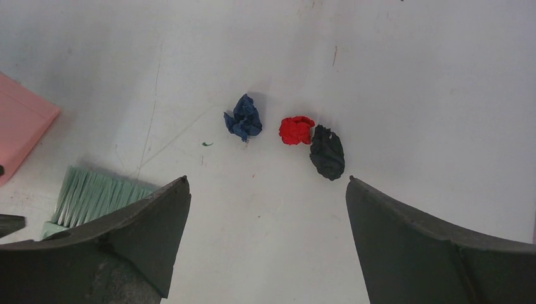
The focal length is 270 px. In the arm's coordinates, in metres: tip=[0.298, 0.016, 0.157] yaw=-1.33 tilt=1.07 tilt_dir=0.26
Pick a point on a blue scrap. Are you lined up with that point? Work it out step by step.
Blue scrap: pixel (244, 126)
Spot straight below the gripper: (271, 191)
Gap right in the picture ~ -0.026 m
Gap up in the picture ~ 0.065 m
Picture right, in the arm's axes = (cos(yaw), sin(yaw)) = (cos(-1.33), sin(-1.33)) = (0.238, -0.971)
Picture up, in the arm's axes = (-sin(yaw), cos(yaw)) = (0.971, 0.238)
Move = gap right * picture right + gap up * picture up = -0.026 * (0.238, -0.971) + 0.065 * (0.971, 0.238) = (0.057, 0.041) m
Goal = tip + move = (0.298, 0.016) + (0.057, 0.041) = (0.355, 0.057) m
Length of the move = sqrt(0.057**2 + 0.041**2) = 0.070 m
Lined up (within 0.02 m)? 0.070 >= 0.02, so no
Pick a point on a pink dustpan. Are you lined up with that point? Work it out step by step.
Pink dustpan: pixel (28, 113)
Spot straight below the gripper: (271, 191)
Gap right in the picture ~ -0.280 m
Gap up in the picture ~ 0.088 m
Picture right, in the arm's axes = (cos(yaw), sin(yaw)) = (cos(-1.33), sin(-1.33)) = (0.238, -0.971)
Picture up, in the arm's axes = (-sin(yaw), cos(yaw)) = (0.971, 0.238)
Move = gap right * picture right + gap up * picture up = -0.280 * (0.238, -0.971) + 0.088 * (0.971, 0.238) = (0.019, 0.293) m
Goal = tip + move = (0.298, 0.016) + (0.019, 0.293) = (0.317, 0.309) m
Length of the move = sqrt(0.019**2 + 0.293**2) = 0.294 m
Lined up (within 0.02 m)? 0.294 >= 0.02, so no
